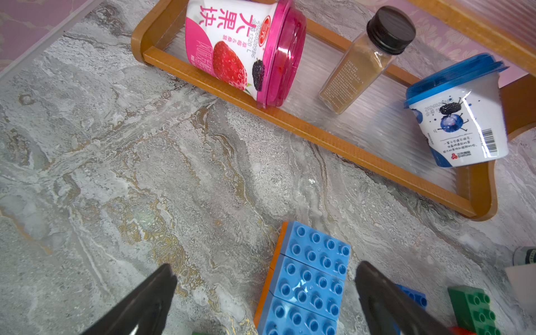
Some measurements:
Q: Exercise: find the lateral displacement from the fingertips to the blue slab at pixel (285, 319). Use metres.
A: right 0.017 m
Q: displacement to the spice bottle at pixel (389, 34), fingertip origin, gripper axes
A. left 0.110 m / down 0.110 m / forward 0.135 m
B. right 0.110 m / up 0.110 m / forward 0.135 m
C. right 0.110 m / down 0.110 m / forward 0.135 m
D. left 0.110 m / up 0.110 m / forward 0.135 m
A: B.
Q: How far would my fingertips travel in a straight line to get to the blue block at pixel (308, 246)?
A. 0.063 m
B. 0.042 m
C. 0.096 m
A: C.
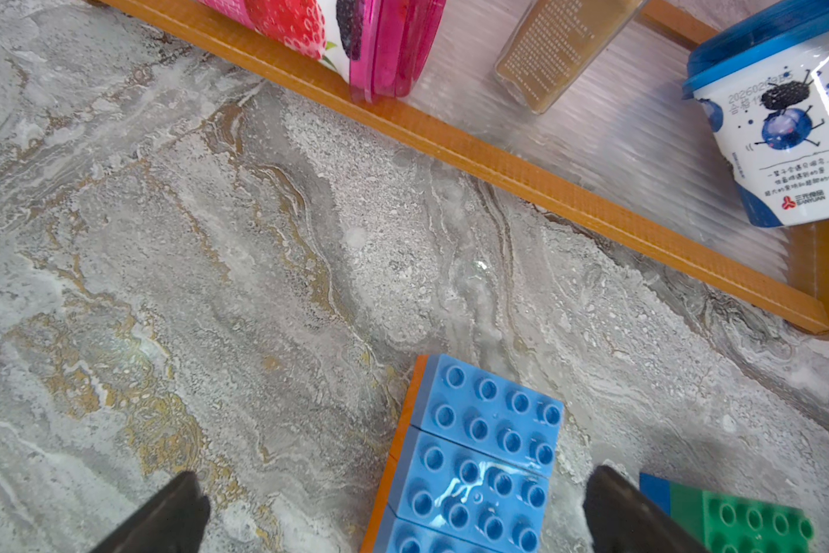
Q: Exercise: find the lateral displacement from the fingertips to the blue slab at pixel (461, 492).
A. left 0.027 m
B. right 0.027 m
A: B.
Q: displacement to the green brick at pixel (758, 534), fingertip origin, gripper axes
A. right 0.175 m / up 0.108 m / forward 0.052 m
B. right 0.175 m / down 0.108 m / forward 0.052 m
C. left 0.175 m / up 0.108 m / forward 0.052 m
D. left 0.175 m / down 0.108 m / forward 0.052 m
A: B.
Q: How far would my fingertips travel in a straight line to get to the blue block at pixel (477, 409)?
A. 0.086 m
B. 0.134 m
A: A.
